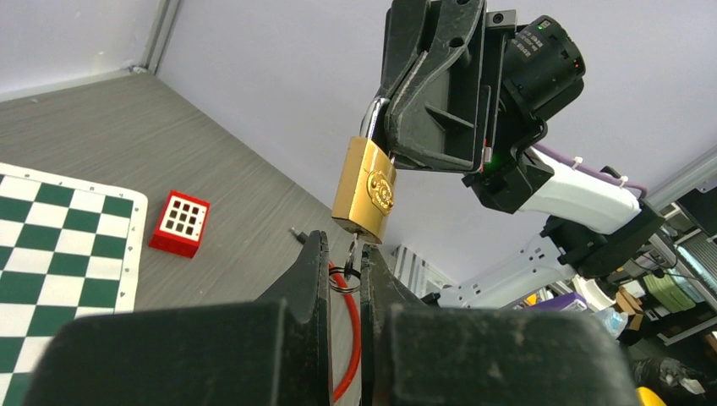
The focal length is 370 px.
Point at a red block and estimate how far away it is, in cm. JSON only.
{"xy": [177, 234], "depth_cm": 53.2}
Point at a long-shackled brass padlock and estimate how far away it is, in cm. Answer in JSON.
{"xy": [364, 194], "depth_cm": 13.0}
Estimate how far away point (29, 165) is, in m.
0.506
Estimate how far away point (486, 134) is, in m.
0.213
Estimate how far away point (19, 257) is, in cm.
42.3
